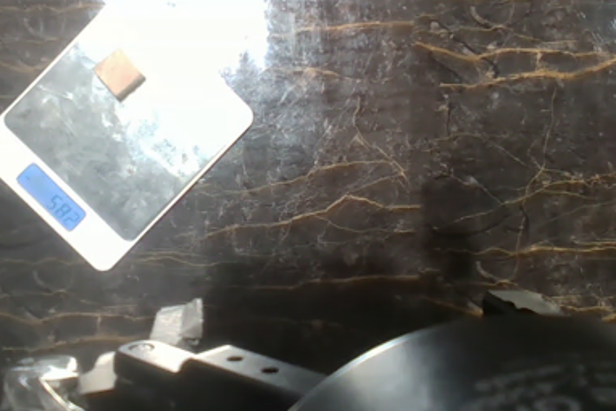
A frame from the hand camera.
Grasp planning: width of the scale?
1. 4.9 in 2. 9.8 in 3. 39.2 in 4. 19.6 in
1. 4.9 in

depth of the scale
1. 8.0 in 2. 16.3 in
2. 16.3 in

